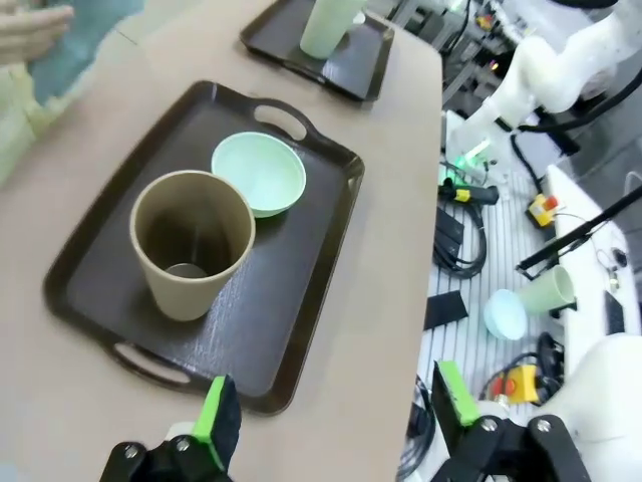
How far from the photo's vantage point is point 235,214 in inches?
11.02

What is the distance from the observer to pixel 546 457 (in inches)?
2.83

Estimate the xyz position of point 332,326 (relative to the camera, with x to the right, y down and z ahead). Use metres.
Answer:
(0.015, 0.096, 0.431)

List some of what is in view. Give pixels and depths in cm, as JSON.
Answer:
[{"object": "mint green bowl", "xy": [261, 173], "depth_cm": 45.4}, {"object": "tan tumbler", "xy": [192, 241], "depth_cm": 34.8}]

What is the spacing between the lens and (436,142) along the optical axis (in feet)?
2.264

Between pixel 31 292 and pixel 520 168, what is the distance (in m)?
1.309

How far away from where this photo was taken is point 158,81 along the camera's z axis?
48.8cm

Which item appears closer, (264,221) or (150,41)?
(264,221)

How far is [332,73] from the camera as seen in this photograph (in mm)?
649

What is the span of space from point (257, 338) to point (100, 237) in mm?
212

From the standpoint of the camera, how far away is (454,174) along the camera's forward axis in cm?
91.3

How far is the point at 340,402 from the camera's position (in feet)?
1.287

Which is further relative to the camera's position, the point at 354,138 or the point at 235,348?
the point at 354,138

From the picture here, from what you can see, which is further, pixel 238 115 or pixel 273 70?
pixel 273 70

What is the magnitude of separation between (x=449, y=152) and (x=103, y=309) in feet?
2.968

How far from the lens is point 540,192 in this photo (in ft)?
3.471

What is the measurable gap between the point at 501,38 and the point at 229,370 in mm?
2513

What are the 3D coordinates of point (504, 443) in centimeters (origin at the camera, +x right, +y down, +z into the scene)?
(5.2, 5.6, 8.4)
